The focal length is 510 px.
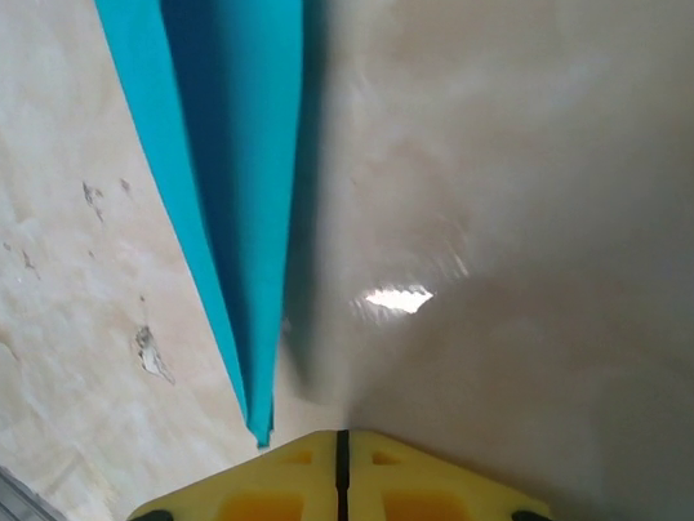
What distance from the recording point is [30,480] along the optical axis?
9.36 inches

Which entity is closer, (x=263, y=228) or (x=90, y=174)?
(x=263, y=228)

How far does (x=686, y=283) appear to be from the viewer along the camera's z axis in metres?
0.054

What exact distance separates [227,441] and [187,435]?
17 mm

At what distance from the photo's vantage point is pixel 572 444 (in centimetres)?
6.7

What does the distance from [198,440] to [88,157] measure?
0.246ft

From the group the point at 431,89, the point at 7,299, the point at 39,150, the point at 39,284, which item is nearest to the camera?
the point at 431,89

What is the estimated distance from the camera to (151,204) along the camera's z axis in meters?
0.110

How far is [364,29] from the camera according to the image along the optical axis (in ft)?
0.223

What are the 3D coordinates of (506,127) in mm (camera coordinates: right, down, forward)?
(19, -16, 61)

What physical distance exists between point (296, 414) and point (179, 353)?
0.037 metres

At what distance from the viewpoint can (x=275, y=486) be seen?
0.231 feet

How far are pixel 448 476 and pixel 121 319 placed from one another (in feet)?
0.320

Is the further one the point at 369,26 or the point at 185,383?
the point at 185,383

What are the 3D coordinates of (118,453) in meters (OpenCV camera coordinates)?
(-0.074, 0.063, 0.162)

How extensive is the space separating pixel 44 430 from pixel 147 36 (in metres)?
0.190

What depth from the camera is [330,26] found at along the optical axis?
71 millimetres

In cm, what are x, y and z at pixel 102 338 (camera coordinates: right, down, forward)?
(-7.0, 2.2, 14.4)

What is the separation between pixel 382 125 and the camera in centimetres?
7.1

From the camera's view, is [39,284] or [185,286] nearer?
[185,286]

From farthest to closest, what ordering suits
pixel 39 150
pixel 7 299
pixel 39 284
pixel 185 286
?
pixel 7 299
pixel 39 284
pixel 39 150
pixel 185 286

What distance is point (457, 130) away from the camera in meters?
0.065
